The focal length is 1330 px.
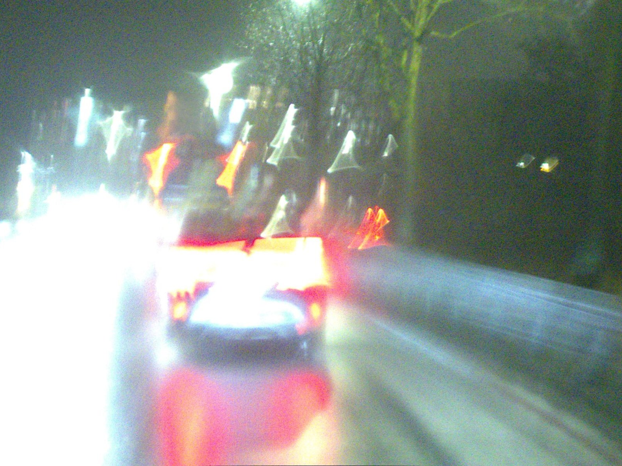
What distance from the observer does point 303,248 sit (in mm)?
13249

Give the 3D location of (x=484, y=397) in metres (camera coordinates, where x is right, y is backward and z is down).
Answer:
(1.44, -11.05, 1.36)

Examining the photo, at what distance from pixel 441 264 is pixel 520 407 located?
30.2m

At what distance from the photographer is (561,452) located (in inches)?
328

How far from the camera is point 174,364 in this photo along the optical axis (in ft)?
42.1

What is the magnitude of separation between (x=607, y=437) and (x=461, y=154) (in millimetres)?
37631

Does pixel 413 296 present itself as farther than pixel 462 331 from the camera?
Yes

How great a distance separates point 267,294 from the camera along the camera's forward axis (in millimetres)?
13200

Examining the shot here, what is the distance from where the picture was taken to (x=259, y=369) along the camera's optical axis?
43.1ft

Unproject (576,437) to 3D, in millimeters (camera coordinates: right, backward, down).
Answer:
(1757, -8840, 1344)

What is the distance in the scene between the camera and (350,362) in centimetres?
1322

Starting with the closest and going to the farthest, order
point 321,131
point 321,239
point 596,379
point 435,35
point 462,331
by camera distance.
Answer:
point 596,379
point 321,239
point 462,331
point 435,35
point 321,131

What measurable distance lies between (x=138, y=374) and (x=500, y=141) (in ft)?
103

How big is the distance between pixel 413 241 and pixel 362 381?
1506 centimetres

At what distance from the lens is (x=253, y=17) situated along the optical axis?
38393 mm

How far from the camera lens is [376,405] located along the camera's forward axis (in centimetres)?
1022

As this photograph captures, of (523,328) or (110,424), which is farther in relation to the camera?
(523,328)

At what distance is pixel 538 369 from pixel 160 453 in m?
4.92

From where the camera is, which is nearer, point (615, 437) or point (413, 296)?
point (615, 437)

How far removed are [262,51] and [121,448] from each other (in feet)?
99.9

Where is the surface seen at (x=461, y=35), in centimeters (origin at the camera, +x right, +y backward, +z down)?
(296, -2615, -386)

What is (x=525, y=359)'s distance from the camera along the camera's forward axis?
13007 millimetres

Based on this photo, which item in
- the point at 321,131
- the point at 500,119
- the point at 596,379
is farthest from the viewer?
the point at 500,119
